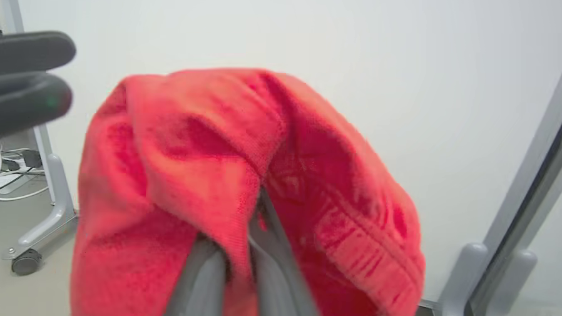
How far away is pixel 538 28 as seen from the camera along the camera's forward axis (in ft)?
1.437

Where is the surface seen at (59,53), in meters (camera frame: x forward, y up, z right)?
(0.084, 0.031, -0.065)

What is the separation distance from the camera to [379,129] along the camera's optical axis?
0.532 meters

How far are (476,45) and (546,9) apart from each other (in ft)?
0.283

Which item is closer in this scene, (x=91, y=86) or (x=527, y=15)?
(x=527, y=15)

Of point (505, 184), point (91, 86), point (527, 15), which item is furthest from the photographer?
point (91, 86)

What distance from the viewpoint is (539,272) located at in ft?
1.914

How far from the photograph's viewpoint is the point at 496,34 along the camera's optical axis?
0.451 m

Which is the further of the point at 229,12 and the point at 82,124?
the point at 82,124

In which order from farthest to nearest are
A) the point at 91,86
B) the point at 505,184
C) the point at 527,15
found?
1. the point at 91,86
2. the point at 505,184
3. the point at 527,15

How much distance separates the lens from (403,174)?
55.3 cm

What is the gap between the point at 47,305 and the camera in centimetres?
58.8

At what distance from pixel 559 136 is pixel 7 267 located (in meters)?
1.150

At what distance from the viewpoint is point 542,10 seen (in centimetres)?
43.0

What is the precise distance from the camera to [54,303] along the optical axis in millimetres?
594

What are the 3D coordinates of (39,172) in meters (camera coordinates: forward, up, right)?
(1.061, -0.052, -0.924)

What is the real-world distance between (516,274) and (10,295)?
1043 millimetres

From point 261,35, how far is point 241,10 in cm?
5.0

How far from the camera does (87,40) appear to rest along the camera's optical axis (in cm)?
57.7

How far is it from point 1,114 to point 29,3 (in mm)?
713

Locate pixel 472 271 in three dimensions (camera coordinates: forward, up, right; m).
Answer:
(0.596, -0.213, 0.356)

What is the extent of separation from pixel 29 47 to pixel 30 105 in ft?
0.060

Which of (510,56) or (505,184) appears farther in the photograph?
(505,184)
